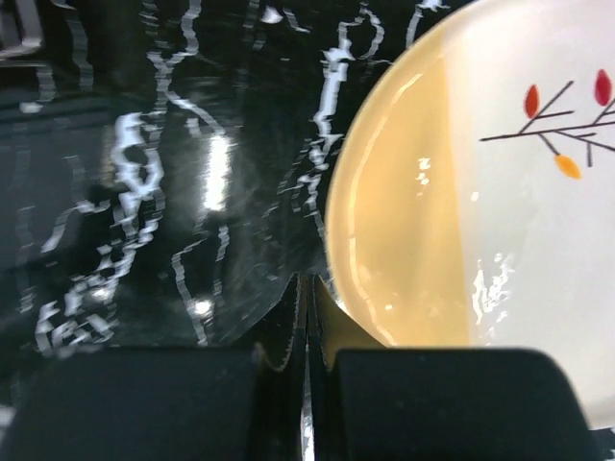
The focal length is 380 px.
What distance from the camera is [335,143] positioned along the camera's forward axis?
0.182 meters

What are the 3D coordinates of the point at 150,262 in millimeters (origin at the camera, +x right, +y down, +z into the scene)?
(-90, 16, 210)

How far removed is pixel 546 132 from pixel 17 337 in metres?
0.315

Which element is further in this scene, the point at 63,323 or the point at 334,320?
the point at 63,323

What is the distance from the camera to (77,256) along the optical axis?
0.704 ft

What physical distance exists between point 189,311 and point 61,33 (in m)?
0.157

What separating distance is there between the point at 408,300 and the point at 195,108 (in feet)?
0.469

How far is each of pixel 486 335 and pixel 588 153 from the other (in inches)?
3.75

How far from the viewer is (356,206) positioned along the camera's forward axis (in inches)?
7.00

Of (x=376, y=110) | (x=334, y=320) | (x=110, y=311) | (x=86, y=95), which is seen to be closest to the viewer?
(x=334, y=320)

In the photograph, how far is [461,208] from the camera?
17.5 centimetres

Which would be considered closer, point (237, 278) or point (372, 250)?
point (372, 250)

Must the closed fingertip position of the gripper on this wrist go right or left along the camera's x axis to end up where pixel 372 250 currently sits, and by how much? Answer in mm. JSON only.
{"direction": "right", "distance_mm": 31}

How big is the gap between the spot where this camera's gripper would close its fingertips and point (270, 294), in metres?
0.061

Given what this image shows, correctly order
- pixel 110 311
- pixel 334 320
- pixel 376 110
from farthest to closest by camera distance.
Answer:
pixel 110 311 > pixel 376 110 > pixel 334 320

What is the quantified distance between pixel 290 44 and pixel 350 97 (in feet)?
0.121

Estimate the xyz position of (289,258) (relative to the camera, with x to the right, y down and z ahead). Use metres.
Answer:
(-0.011, 0.013, 0.199)

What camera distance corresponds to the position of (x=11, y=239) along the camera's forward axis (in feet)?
0.713

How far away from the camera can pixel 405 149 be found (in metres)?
0.171

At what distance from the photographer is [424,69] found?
0.161m

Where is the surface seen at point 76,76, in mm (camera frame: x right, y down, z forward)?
(-120, -81, 190)

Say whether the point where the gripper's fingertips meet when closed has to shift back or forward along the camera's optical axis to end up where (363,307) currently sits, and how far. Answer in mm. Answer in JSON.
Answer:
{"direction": "forward", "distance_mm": 41}

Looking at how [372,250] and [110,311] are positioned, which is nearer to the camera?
[372,250]

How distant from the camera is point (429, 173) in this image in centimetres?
17.3

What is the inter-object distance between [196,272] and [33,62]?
136 millimetres

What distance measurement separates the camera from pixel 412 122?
0.167 m

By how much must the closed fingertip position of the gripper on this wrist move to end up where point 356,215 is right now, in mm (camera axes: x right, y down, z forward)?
(23, -28, 30)
